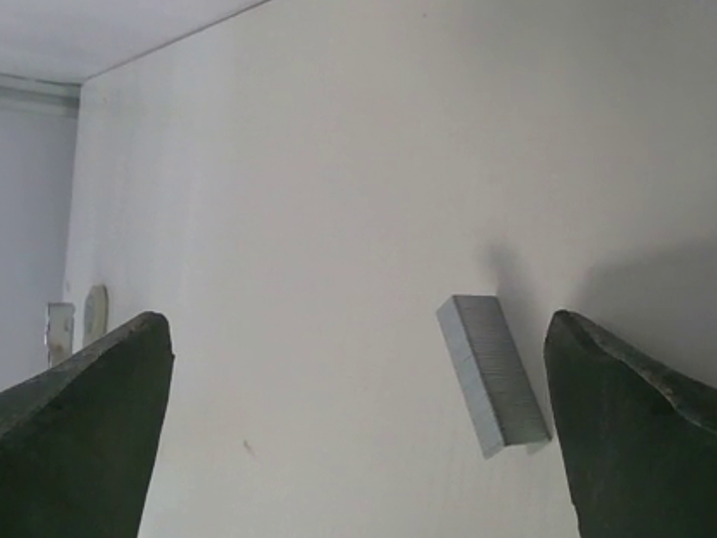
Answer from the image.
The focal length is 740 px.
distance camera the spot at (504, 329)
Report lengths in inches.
I'd estimate 6.6 in.

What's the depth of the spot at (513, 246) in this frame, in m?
Estimated at 0.170 m.

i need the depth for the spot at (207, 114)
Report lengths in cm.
36.4 cm.

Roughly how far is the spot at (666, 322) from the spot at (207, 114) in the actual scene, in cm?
~27.8 cm

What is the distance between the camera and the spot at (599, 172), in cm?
It's 15.0 cm away.

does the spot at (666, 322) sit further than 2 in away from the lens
yes

